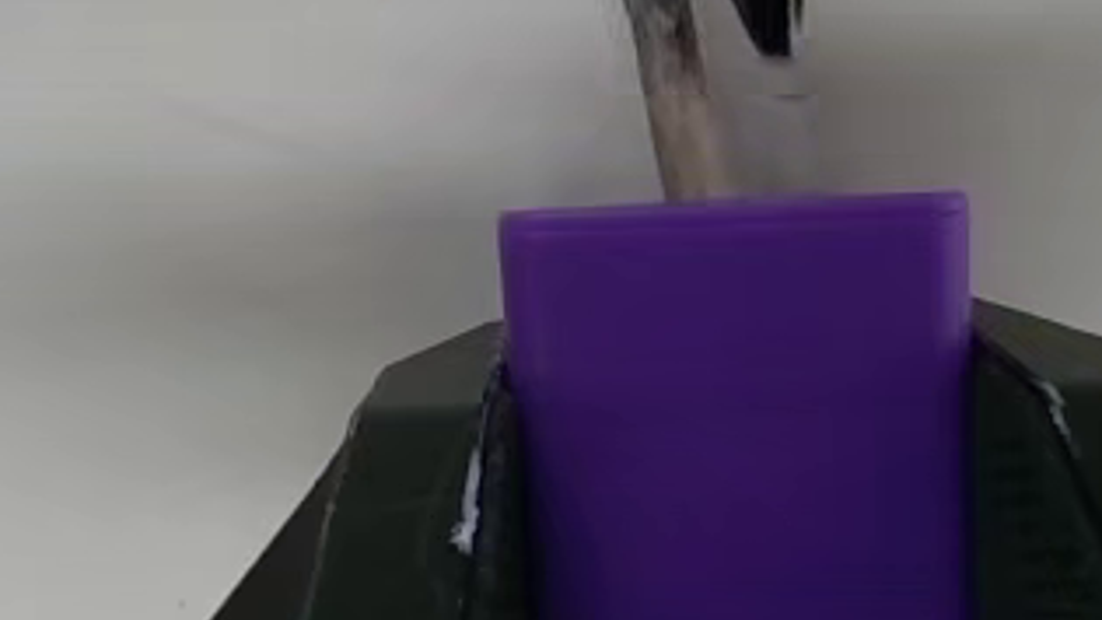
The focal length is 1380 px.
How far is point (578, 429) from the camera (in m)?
0.083
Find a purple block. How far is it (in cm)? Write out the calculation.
Position in the image: (739, 376)
Endpoints: (527, 442), (964, 422)
Size in pixels = √((964 − 527)² + (442 − 422)²) = 437 px
Actual size ≈ 2.7 cm
Depth = focal length × actual size / size in pixels = 1380 × 2.7 / 437 = 8.5 cm
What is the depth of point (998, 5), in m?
0.108
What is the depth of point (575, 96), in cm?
10.7
